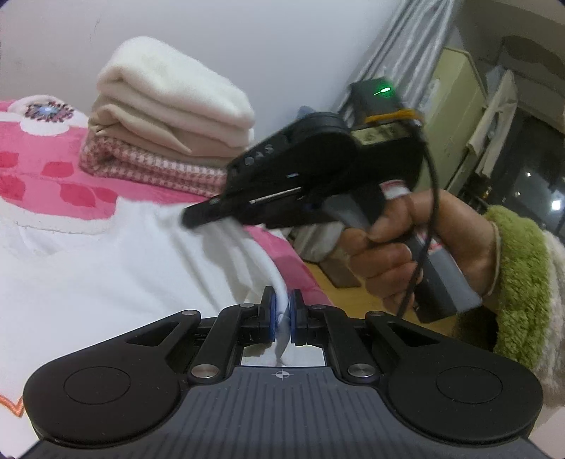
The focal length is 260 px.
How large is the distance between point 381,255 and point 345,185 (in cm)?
4.9

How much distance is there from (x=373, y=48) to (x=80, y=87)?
58.58 inches

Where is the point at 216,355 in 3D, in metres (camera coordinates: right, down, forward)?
(-0.018, 0.034, 0.067)

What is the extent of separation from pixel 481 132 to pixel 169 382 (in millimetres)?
2173

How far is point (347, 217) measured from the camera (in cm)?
16.8

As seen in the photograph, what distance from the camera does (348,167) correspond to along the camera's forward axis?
0.15 m

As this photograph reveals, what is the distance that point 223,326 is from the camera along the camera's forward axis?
0.08 metres

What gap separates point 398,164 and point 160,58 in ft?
1.00

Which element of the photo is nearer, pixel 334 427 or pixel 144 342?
pixel 334 427

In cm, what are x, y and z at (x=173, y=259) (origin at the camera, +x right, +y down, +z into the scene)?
(-8.4, 2.0, 19.2)

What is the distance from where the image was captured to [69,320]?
4.41 inches

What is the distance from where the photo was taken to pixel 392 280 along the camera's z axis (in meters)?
0.15

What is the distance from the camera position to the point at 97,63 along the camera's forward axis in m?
0.73

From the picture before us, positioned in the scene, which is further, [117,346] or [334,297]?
[334,297]

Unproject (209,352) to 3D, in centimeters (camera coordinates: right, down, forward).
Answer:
(-2.1, 3.4, 6.9)

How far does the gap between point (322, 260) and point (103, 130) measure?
1.38 metres

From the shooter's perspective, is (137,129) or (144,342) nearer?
(144,342)

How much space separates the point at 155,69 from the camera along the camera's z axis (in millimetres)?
242

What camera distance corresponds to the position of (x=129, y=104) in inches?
9.35

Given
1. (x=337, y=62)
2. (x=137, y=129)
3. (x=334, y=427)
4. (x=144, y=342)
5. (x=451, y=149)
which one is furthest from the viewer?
(x=451, y=149)

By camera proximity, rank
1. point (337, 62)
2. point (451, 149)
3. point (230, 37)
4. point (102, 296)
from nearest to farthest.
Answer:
point (102, 296), point (230, 37), point (337, 62), point (451, 149)

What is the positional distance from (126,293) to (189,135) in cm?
21.8

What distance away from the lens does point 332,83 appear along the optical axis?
1.26m
